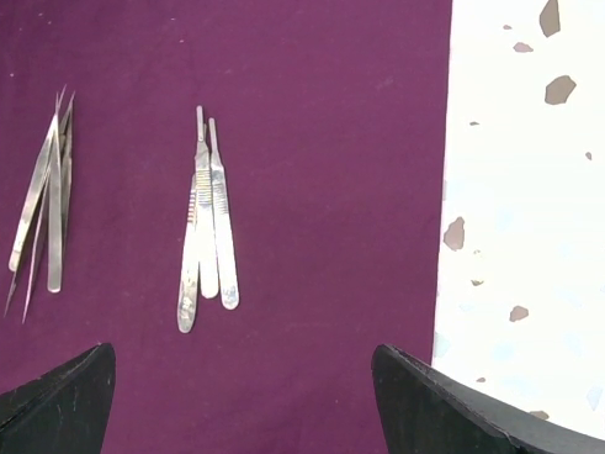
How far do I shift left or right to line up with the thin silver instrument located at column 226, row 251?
left 1.3 centimetres
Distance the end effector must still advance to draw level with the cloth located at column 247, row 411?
5.6 centimetres
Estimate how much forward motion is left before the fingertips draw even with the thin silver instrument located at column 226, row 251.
13.7 centimetres
